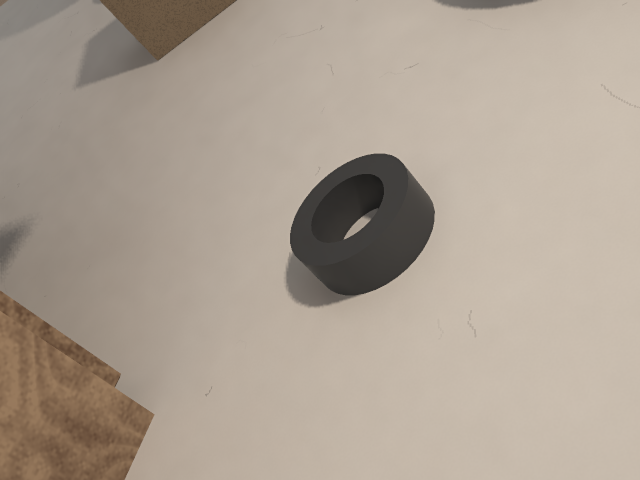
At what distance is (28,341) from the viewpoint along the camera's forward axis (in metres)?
0.277

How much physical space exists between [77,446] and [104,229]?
0.185 m

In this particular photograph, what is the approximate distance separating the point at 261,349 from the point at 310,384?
0.113 ft

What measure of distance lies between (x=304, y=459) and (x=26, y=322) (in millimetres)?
119

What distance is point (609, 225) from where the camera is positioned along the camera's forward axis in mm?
237

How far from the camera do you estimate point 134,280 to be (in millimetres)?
391

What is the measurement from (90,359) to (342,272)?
4.39 inches

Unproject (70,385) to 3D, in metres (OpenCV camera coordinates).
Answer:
(-0.091, 0.053, 0.287)

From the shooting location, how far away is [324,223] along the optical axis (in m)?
0.303

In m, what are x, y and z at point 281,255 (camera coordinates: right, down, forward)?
(-0.016, 0.006, 0.329)

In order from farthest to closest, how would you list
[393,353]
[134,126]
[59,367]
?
[134,126], [59,367], [393,353]

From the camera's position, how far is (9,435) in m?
0.267

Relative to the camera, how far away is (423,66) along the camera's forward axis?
35.3 centimetres

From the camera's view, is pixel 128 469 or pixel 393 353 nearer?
pixel 393 353

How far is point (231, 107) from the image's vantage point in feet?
1.470

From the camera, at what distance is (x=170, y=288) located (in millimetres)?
366

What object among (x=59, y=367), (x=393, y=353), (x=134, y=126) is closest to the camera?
(x=393, y=353)

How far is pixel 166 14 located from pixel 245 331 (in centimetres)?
31.8

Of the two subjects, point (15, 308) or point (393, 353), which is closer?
point (393, 353)

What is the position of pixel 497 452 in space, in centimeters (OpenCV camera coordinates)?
(4.8, 5.7, 21.2)

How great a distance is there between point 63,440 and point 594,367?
184 millimetres

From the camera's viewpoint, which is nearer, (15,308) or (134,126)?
(15,308)

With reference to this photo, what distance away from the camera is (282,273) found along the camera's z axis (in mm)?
321
